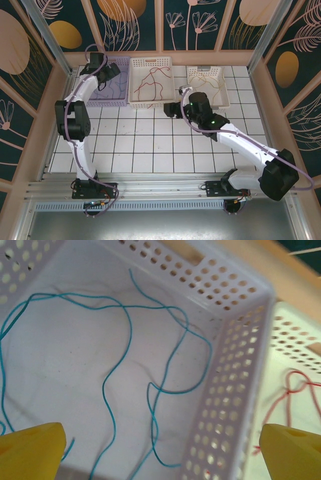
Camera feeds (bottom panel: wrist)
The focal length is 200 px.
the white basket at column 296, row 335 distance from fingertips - 24.8 centimetres
